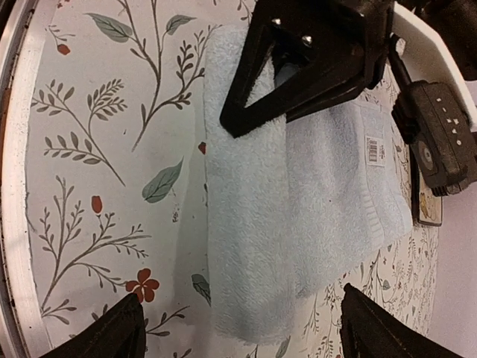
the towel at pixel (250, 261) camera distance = 5 inches
